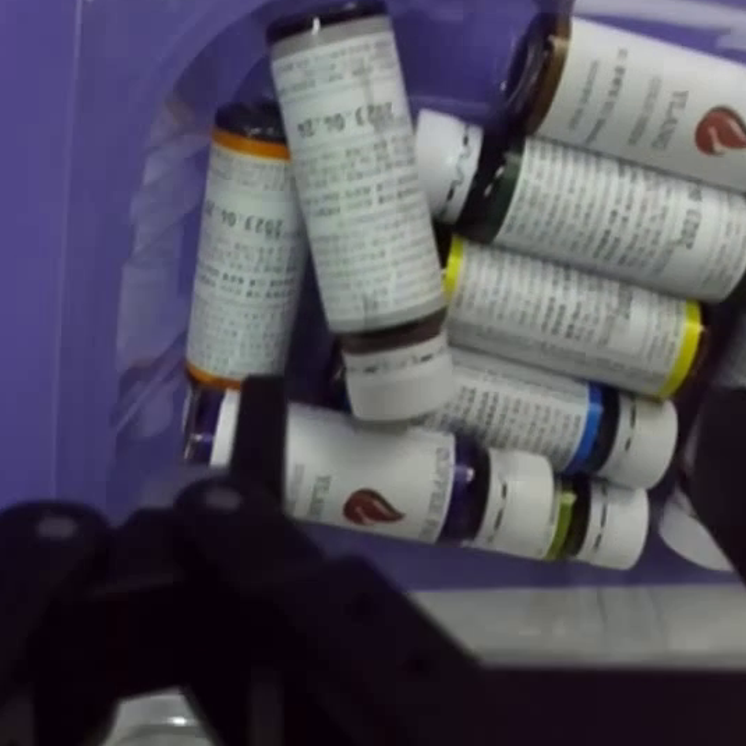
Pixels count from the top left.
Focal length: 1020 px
Which way the likeliest bottle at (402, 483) moves to reach the small labelled vial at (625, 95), left or right in the image: right.
If the label were picked up and set down at the small labelled vial, it would have traveled across the image to the right.
Vertical direction in the photo, the likeliest bottle to the label: up.
the on-screen vertical direction for getting the small labelled vial to the likeliest bottle is down
